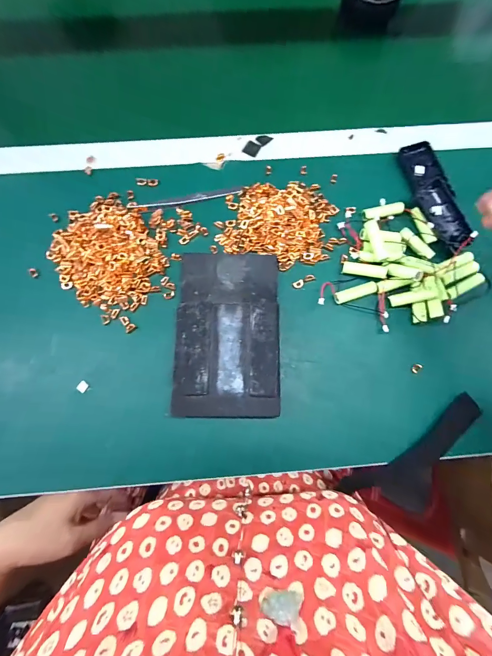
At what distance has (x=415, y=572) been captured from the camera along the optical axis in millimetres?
229

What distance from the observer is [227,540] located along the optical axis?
10.12 inches

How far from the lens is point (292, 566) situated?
236 millimetres

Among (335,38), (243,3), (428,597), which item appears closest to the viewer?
(428,597)

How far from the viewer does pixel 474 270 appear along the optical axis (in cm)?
38.8

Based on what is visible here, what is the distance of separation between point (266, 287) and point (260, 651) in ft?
1.004

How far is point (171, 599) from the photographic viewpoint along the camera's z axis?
0.217 meters

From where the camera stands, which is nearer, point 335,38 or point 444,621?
point 444,621

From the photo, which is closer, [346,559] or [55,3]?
[346,559]

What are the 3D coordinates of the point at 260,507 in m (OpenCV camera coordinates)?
(0.014, 0.165, 0.286)

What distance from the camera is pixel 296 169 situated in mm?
421

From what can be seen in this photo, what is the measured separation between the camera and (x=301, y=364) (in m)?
0.366

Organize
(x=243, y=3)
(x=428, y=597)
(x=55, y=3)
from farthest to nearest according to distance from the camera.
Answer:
(x=55, y=3) → (x=243, y=3) → (x=428, y=597)

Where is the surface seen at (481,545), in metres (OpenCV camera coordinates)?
(0.364, 0.337, 0.483)

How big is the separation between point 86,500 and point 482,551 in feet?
1.907

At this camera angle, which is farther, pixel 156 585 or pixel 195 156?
pixel 195 156

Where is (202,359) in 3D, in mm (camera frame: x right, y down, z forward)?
(-47, 34, 336)

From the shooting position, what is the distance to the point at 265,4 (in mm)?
820

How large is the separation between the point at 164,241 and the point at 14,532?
35.0cm

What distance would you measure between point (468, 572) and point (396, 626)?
499mm

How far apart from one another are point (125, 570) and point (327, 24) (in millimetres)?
1265

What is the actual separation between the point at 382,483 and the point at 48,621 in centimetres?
88.2

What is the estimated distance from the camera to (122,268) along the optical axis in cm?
37.9
